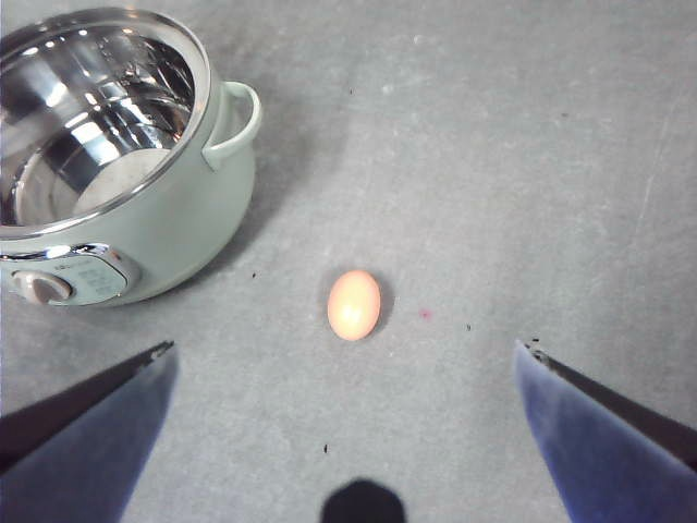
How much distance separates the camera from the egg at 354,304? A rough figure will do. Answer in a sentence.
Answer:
The camera is 385 mm from the egg at 354,304.
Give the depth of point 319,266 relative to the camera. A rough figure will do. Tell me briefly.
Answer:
Roughly 444 mm.
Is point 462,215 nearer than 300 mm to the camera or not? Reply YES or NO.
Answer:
NO
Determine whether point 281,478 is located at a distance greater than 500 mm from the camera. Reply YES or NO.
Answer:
NO
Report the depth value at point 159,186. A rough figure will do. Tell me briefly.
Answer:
343 mm, roughly.
